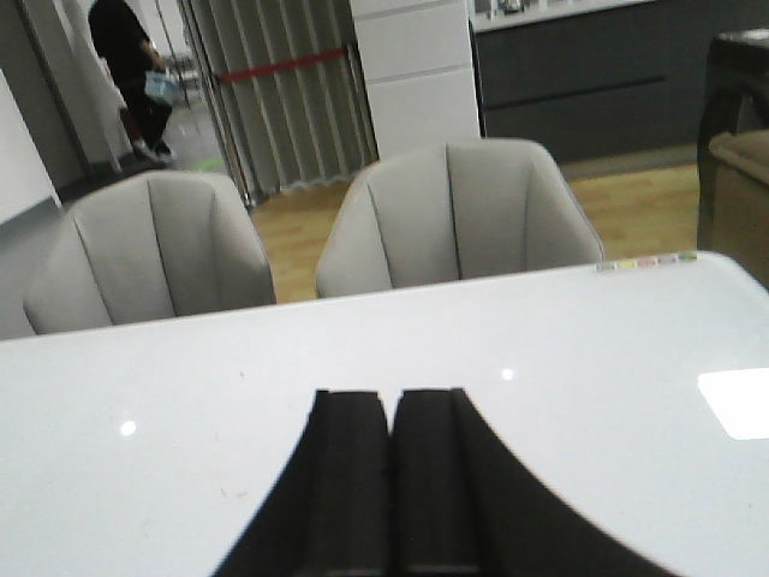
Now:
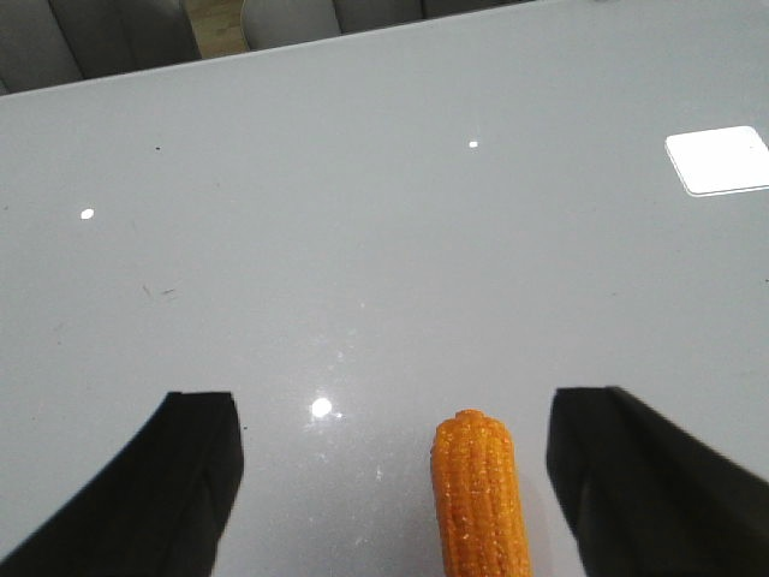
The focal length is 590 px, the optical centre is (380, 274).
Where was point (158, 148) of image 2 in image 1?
[241, 374]
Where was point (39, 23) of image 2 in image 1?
[149, 272]
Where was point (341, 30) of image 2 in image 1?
[393, 286]
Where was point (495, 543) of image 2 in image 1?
out of view
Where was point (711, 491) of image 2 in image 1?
on the gripper
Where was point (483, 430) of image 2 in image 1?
out of view
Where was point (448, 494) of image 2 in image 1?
out of view
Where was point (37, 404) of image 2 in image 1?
out of view
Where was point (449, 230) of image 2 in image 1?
hidden
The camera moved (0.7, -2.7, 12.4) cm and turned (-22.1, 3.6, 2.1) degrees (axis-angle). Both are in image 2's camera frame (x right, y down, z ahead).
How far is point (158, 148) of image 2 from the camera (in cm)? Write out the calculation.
In image 1: (241, 374)
Lens distortion: small
With the camera's turn undone = (241, 374) rotated by (22.1, -3.6, -2.1) degrees = (199, 149)
Parallax in x = 199 - 158 = 41 px
Pixels from centre = 199 - 380 = -181 px
Depth = (focal length * move right - pixels from centre * move ahead) / parallax = (590 * 0.7 - (-181) * 12.4) / 41 = (413 - (-2244.4)) / 41 = 2657.4 / 41 = 64.8 cm
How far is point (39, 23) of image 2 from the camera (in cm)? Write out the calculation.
In image 1: (149, 272)
Lens distortion: small
With the camera's turn undone = (149, 272) rotated by (22.1, -3.6, -2.1) degrees = (80, 39)
Parallax in x = 80 - 39 = 41 px
Pixels from centre = 80 - 380 = -300 px
Depth = (focal length * move right - pixels from centre * move ahead) / parallax = (590 * 0.7 - (-300) * 12.4) / 41 = (413 - (-3720)) / 41 = 4133 / 41 = 100.8 cm
